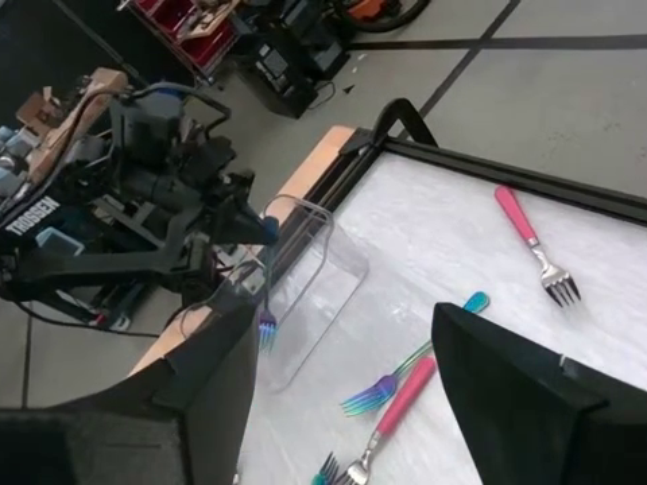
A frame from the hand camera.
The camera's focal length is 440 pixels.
In the real scene, the spot at pixel x=22, y=20 and the spot at pixel x=278, y=435 are separated by 442.8 cm, point to point.
The spot at pixel x=22, y=20 has a depth from the camera of 353.0 cm.
The spot at pixel x=279, y=322 and the spot at pixel x=320, y=94 are 253.3 cm apart.
As the crow flies, the spot at pixel x=7, y=162 to the spot at pixel x=398, y=225 is 253.8 cm.
Along the camera's viewing axis, the spot at pixel x=468, y=313 is 9.9 cm out.
The spot at pixel x=398, y=225 lies at roughly 63.0 cm from the camera.
